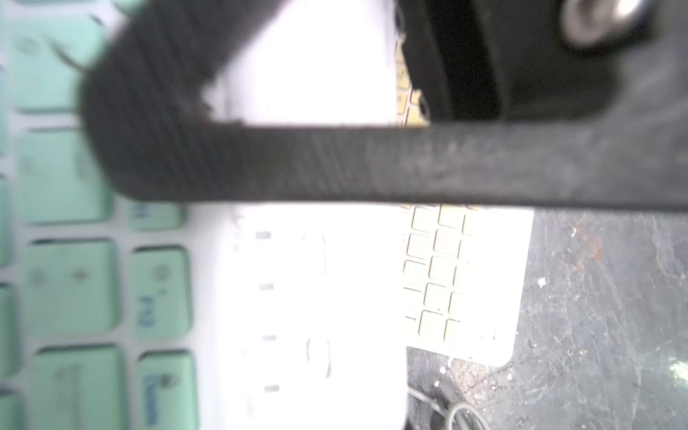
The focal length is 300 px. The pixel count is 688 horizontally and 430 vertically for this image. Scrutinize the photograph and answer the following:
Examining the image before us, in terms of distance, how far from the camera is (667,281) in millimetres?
214

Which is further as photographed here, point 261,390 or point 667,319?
point 667,319

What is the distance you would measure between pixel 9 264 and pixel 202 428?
41 mm

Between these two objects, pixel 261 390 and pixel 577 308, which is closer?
pixel 261 390

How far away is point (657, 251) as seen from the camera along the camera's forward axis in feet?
0.705

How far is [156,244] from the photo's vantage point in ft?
0.162

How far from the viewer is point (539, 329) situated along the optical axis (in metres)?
0.209

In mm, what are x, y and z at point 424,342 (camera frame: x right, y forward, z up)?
(53, 201, -78)

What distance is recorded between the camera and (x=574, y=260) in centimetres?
21.2

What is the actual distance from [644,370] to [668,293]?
0.173ft

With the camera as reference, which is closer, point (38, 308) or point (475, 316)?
point (38, 308)

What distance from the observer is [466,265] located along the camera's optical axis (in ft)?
0.674

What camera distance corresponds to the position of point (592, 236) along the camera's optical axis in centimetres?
21.3

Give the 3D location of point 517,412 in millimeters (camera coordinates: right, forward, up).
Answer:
(115, 205, -123)

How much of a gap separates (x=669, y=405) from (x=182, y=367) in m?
0.309

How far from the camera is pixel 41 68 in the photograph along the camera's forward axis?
52 millimetres

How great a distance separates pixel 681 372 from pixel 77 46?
34.4cm

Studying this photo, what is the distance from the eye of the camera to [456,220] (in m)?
0.207

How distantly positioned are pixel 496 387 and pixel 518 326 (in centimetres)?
4.1

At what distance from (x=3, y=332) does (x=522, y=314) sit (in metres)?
0.243

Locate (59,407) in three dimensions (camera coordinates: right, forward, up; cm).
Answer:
(-4.6, 4.9, -2.9)
